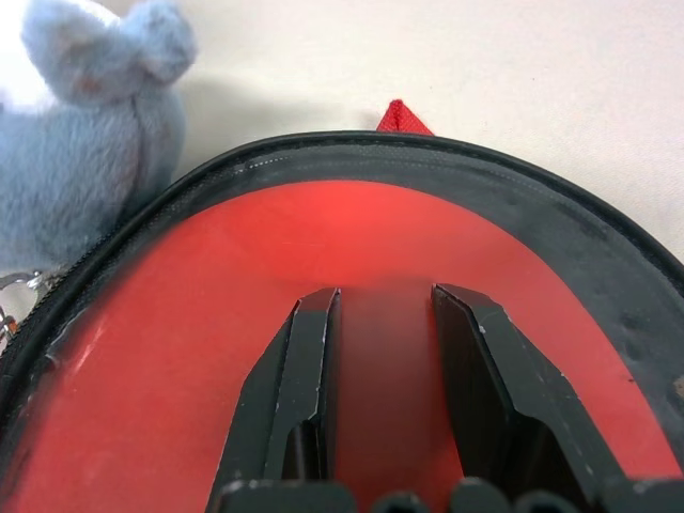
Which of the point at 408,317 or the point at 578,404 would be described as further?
the point at 408,317

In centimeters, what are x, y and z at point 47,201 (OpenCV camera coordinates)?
(-7.6, -1.5, 11.0)

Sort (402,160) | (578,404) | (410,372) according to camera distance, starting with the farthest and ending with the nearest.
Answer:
1. (402,160)
2. (410,372)
3. (578,404)

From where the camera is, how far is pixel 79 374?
0.10 meters

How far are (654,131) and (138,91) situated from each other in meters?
0.18

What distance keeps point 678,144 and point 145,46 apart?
0.18m

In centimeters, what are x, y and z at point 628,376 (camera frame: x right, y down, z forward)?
(6.9, 2.8, 9.7)

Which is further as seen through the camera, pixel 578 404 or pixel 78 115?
pixel 78 115

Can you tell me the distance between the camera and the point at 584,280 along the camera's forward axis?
0.11 m

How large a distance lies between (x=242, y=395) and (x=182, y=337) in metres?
0.04

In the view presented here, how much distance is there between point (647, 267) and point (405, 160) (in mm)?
74

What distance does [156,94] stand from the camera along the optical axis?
4.75 inches

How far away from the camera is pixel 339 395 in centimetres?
9.2

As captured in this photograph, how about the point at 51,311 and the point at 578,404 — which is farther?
the point at 51,311

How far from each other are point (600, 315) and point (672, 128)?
0.10 metres

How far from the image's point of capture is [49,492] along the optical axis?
8.6 centimetres

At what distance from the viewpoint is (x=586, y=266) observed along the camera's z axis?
0.375ft

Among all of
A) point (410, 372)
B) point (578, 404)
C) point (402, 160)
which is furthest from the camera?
point (402, 160)

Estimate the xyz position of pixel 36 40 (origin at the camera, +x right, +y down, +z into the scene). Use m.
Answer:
(-0.063, -0.045, 0.087)

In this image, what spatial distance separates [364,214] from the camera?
12.3 centimetres

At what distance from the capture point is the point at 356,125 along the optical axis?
0.16 meters

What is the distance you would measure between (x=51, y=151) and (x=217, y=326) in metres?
0.06

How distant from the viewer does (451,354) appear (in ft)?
0.29
